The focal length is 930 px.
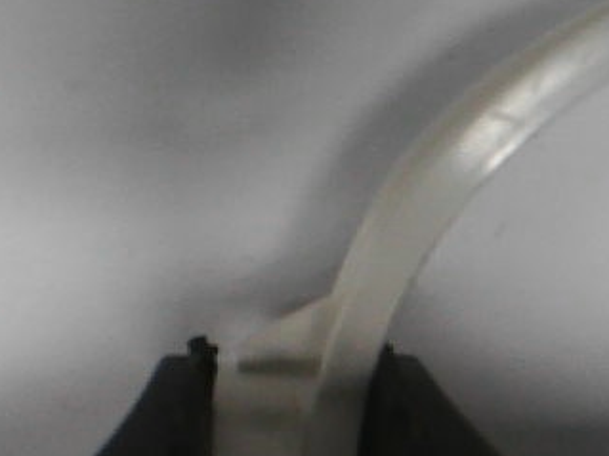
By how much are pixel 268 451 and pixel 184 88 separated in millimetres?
51

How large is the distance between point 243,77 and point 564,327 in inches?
2.51

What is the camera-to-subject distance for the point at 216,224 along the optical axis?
136 millimetres

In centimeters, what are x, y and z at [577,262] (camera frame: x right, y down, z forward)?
(4.2, 0.5, 14.7)

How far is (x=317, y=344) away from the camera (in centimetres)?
12.3

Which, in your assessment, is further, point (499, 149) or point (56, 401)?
point (56, 401)

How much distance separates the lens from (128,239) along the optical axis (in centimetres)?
13.4

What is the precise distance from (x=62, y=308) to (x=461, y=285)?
0.060 m

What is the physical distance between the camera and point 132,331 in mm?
137

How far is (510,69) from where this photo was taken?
0.374 feet

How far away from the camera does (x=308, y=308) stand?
124mm

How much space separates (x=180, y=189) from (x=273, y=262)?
0.058 feet

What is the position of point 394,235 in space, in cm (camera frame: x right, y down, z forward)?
(1.1, 0.1, 11.4)

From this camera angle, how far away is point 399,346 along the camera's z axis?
0.145m

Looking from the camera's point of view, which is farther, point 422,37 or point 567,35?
point 422,37

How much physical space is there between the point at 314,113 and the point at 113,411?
0.053m

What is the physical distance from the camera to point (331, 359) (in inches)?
4.61

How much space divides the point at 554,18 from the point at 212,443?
0.257ft

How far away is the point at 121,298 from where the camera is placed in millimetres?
136

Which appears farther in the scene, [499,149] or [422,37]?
[422,37]

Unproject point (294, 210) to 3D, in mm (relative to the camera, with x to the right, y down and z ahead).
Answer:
(-1, -3, 138)
